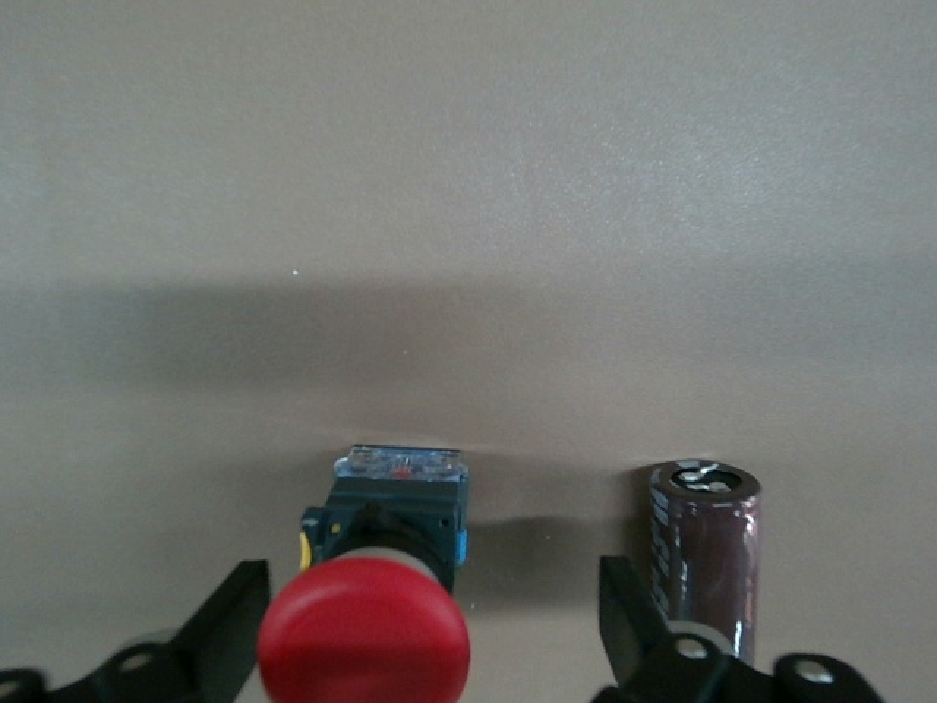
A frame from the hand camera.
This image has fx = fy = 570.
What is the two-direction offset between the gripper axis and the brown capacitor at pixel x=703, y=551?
Right 7.6 cm / up 0.7 cm.
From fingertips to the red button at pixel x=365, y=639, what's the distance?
6.4 cm.
